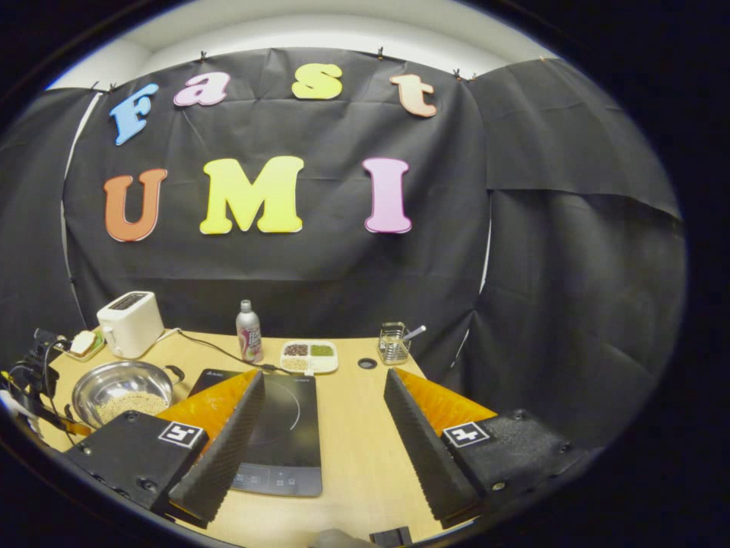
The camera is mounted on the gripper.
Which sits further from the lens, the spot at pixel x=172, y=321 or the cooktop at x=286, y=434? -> The spot at pixel x=172, y=321.
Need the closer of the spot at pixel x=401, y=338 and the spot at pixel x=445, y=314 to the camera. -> The spot at pixel x=401, y=338.
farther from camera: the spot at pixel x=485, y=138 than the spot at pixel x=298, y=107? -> Yes.
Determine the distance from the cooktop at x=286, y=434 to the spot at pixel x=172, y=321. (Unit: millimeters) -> About 709mm.
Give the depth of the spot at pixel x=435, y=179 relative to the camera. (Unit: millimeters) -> About 826mm.
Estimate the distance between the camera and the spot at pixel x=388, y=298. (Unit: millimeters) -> About 893mm.
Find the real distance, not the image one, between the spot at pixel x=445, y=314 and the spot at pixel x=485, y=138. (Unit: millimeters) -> About 851mm.
